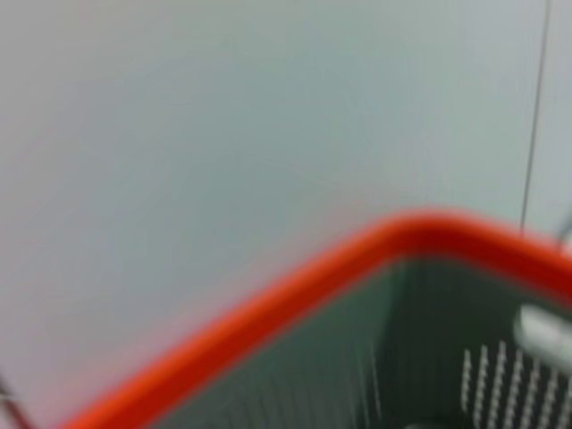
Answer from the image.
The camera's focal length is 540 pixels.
(1) Of the two, the point at 206,334 and the point at 475,70, which one is farther back?
[A] the point at 475,70 [B] the point at 206,334
Solution: [A] the point at 475,70
(2) What's the depth of the point at 561,296 in this frame?
[A] 11 inches [B] 23 inches
Solution: [A] 11 inches
(3) I need to know which of the point at 514,144 and the point at 462,264 is farther from the camera.
[A] the point at 514,144 [B] the point at 462,264
Solution: [A] the point at 514,144
